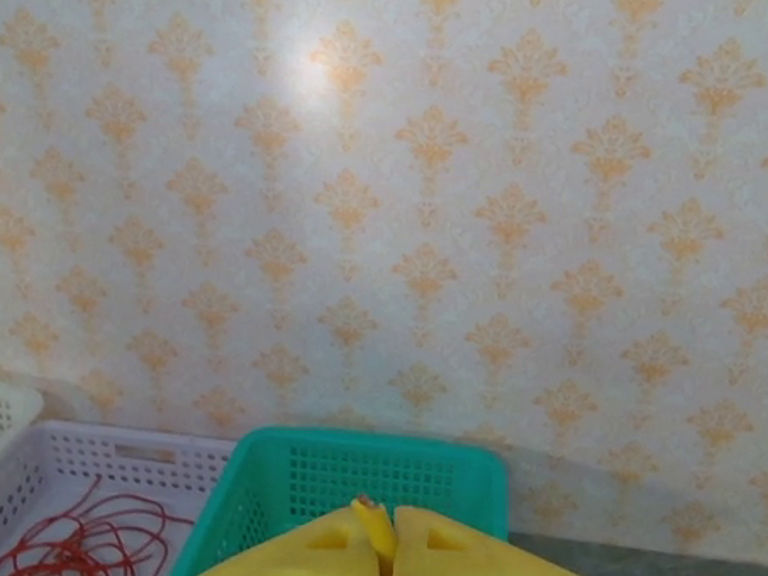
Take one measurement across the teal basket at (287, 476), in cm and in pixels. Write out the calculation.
Actual span ≈ 27.6 cm
Edges: (204, 512), (501, 464)
Span in pixels = sqrt((501 - 204)^2 + (512 - 464)^2) = 301 px
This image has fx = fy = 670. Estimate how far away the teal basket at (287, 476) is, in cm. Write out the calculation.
Depth = focal length * actual span / span in pixels = 670 * 27.6 / 301 = 61.4 cm
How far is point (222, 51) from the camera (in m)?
0.546
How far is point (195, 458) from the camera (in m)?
0.694
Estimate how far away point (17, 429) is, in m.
0.667
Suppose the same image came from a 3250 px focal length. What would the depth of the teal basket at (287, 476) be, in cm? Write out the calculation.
Depth = focal length * actual span / span in pixels = 3250 * 27.6 / 301 = 298.0 cm
